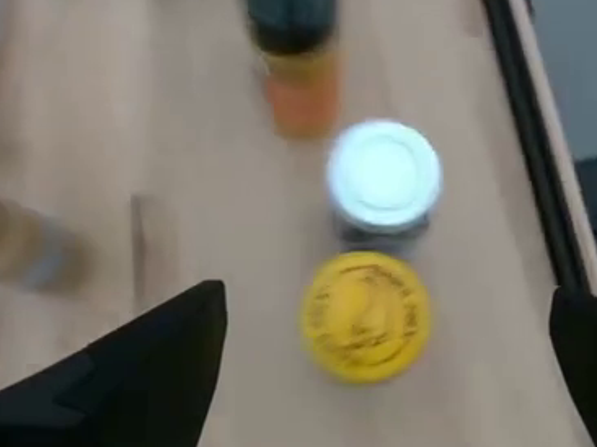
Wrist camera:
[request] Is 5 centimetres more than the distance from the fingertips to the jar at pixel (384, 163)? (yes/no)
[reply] no
